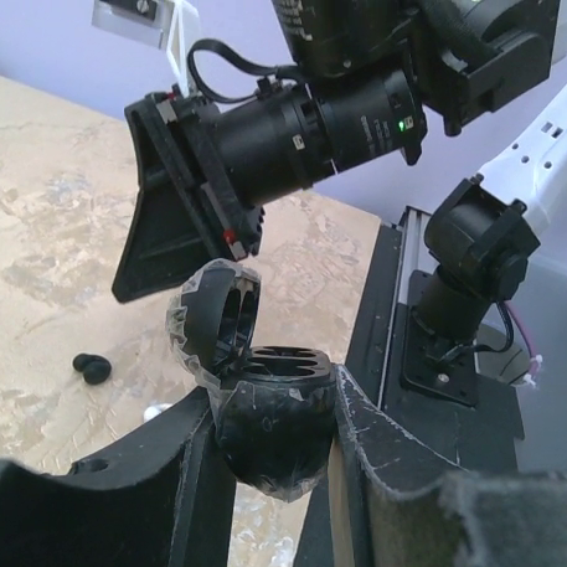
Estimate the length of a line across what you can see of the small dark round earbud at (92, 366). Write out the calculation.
True size ≈ 2.8 cm
Opposite edges: (79, 353), (106, 380)
Size in the image = √((106 − 79)² + (380 − 353)²) = 38 px
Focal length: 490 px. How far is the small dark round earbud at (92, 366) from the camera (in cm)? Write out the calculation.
Distance = focal length × true size ÷ size in the image = 490 × 2.8 ÷ 38 = 36.1 cm
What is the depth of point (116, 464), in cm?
7.5
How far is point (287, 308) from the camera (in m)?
0.47
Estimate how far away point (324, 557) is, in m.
0.29
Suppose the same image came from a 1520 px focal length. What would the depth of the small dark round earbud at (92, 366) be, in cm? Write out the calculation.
Distance = focal length × true size ÷ size in the image = 1520 × 2.8 ÷ 38 = 112.0 cm
